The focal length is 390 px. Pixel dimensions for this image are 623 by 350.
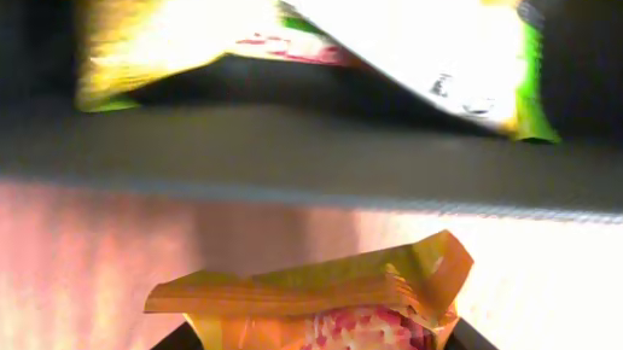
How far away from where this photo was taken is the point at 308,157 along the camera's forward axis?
0.068 m

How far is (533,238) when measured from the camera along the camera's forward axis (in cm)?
13.6

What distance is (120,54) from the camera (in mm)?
86

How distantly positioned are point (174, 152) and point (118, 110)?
0.039 metres

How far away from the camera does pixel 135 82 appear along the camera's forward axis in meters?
0.094

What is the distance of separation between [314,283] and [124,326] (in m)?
0.116

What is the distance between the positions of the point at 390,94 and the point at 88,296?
0.140m

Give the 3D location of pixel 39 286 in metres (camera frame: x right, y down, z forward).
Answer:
(-0.108, 0.044, 0.158)

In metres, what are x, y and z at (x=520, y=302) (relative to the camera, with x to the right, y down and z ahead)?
(0.079, 0.048, 0.144)

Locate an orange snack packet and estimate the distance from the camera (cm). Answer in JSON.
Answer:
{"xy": [322, 313], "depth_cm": 7.4}

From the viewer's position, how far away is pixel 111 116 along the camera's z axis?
88 mm

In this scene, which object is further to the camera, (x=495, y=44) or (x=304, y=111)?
(x=304, y=111)

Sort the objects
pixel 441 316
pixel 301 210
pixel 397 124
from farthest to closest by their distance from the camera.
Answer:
pixel 301 210 > pixel 397 124 > pixel 441 316

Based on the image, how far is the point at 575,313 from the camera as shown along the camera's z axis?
144mm

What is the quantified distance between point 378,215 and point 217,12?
0.082 meters

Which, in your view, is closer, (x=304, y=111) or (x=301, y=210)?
(x=304, y=111)

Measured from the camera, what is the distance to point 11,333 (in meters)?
0.167

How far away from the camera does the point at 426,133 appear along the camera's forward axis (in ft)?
0.298
